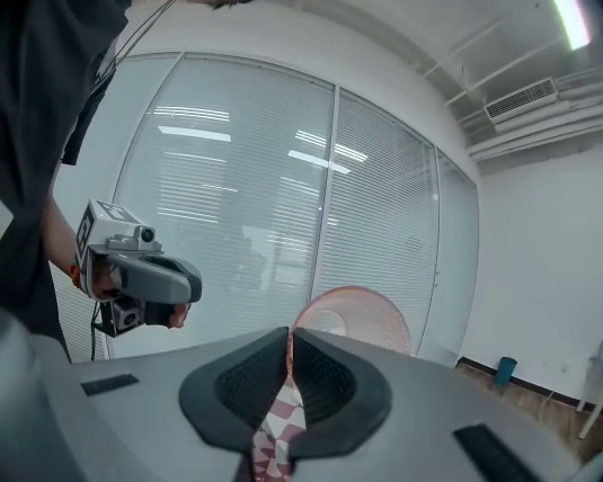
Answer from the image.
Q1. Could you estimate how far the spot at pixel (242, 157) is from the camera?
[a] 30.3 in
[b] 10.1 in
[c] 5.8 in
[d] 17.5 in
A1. [a]

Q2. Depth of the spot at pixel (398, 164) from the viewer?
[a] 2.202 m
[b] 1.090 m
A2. [b]

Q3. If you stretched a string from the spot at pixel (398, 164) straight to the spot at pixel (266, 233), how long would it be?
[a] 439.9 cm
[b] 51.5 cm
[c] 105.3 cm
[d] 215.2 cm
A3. [c]

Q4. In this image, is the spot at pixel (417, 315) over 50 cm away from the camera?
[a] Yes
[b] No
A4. [a]

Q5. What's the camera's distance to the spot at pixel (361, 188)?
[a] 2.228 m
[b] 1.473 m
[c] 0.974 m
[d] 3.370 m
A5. [c]

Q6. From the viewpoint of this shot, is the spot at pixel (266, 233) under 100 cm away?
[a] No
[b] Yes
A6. [b]

